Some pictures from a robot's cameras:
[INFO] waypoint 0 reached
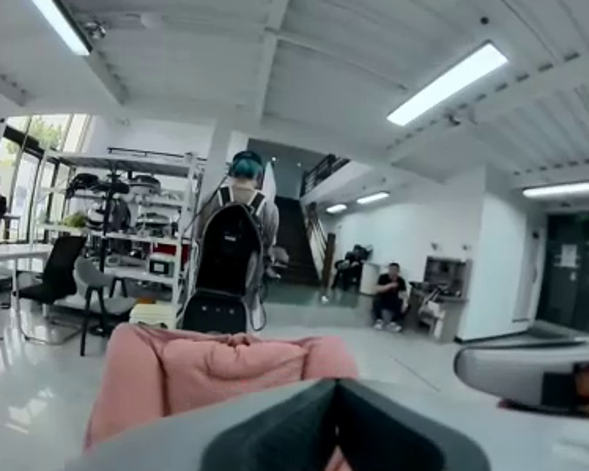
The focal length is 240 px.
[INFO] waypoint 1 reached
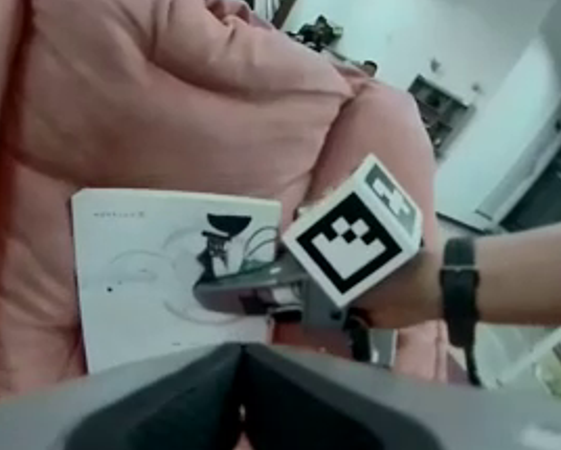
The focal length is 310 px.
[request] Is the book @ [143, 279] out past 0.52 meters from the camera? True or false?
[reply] False.
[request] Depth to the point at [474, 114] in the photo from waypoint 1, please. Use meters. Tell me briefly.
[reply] Estimated at 2.97 meters.
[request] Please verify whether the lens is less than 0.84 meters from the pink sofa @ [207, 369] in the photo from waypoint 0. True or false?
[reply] True.
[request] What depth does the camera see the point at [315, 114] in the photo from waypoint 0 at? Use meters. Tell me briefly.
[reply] Close to 2.90 meters.
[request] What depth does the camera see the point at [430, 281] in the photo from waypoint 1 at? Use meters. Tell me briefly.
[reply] About 0.23 meters.
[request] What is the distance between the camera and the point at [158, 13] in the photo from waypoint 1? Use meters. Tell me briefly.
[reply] 0.22 meters.
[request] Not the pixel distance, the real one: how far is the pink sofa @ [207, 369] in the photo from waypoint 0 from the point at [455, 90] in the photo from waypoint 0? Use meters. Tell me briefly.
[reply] Best guess: 2.13 meters.
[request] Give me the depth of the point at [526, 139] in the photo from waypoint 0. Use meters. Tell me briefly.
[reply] Roughly 2.01 meters from the viewpoint.
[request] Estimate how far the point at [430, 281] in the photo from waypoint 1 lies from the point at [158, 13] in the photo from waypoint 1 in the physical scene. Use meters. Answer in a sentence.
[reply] My estimate is 0.31 meters.
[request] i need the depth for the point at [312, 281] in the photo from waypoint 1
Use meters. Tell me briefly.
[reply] Estimated at 0.25 meters.
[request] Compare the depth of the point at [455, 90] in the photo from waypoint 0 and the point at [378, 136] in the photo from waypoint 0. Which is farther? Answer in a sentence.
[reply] The point at [378, 136] in the photo from waypoint 0 is further away.
